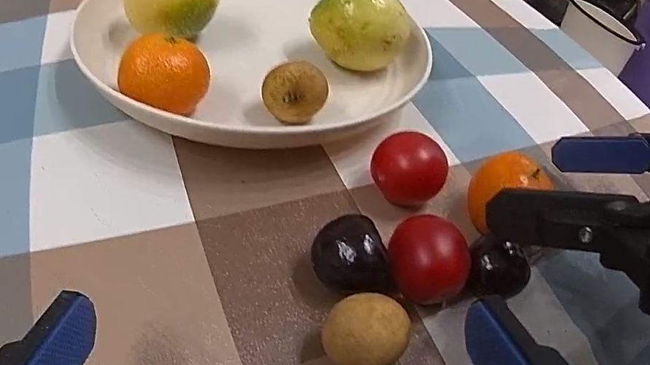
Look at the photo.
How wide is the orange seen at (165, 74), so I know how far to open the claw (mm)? about 40 millimetres
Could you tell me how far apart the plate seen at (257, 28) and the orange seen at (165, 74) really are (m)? about 0.11 metres
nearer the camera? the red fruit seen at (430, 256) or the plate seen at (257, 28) the red fruit
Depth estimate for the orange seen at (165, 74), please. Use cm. about 18 centimetres
